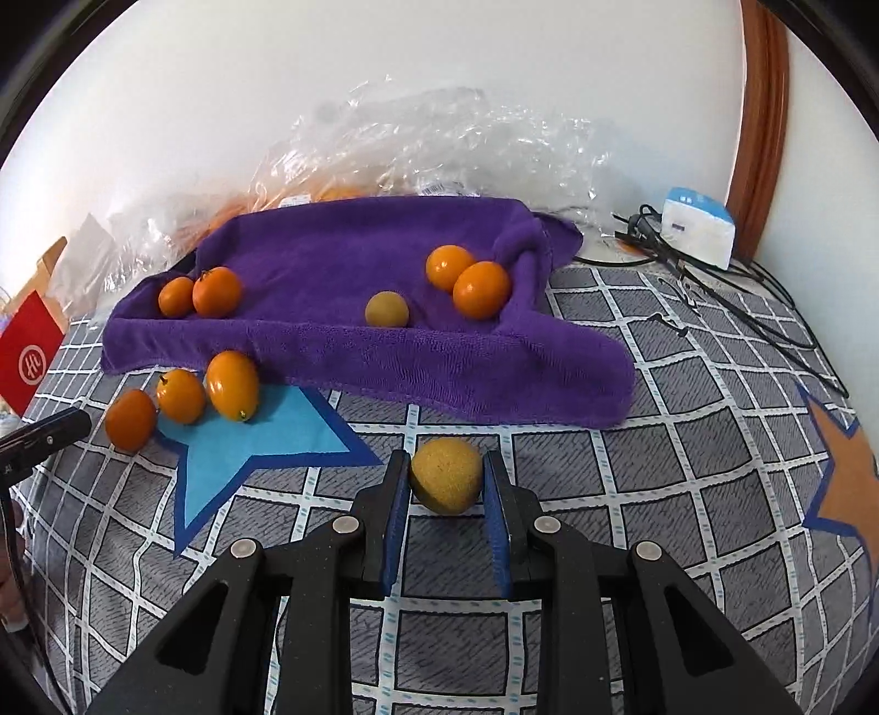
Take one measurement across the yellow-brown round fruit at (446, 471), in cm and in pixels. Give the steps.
True size: about 2.7 cm
Endpoints: (446, 437), (446, 514)
Apparent size = 514 - 437 = 77 px
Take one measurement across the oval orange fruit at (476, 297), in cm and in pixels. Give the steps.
True size: about 3.7 cm
Endpoints: (463, 315), (500, 266)
Apparent size = sqrt((500 - 463)^2 + (315 - 266)^2) = 61 px
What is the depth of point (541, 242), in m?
0.188
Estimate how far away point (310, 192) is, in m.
0.340
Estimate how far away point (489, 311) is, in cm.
19.1
